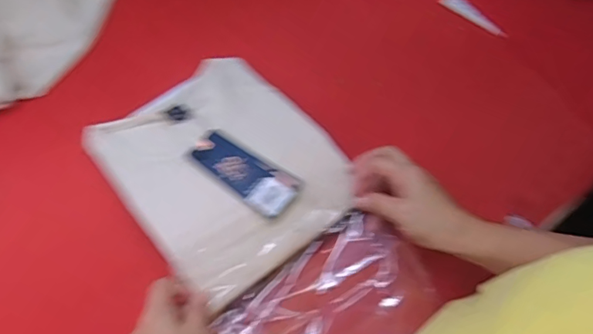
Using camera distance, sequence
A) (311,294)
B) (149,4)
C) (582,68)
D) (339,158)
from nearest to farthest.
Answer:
(311,294) → (339,158) → (582,68) → (149,4)

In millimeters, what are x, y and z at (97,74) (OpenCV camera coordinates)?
(-267, -124, 627)

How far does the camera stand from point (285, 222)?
473mm

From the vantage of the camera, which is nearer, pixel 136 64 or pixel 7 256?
pixel 7 256

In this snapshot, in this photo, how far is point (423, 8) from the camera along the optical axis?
67.9 cm

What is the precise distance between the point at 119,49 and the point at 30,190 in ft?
0.771

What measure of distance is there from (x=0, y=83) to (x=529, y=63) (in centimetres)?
67.8

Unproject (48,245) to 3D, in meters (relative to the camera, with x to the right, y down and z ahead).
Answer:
(-0.279, 0.088, 0.524)

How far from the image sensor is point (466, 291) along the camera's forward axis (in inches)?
17.09

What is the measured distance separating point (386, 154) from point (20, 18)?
20.37 inches

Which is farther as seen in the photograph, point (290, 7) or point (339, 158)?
point (290, 7)

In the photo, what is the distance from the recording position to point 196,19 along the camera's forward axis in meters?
0.696

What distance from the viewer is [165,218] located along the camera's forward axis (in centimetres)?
46.2

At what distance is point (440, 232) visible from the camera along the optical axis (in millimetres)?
422

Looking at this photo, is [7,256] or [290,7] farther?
[290,7]

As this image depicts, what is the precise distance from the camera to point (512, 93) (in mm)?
634

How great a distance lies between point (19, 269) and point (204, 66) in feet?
1.018

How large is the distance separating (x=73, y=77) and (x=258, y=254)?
0.359 m

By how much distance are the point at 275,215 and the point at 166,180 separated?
11.9cm

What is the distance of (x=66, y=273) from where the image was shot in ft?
1.727

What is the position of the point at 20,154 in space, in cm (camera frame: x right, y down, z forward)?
(-31.2, -1.5, 52.9)

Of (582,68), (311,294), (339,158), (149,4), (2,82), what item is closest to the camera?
(311,294)

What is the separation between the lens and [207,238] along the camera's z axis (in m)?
0.448
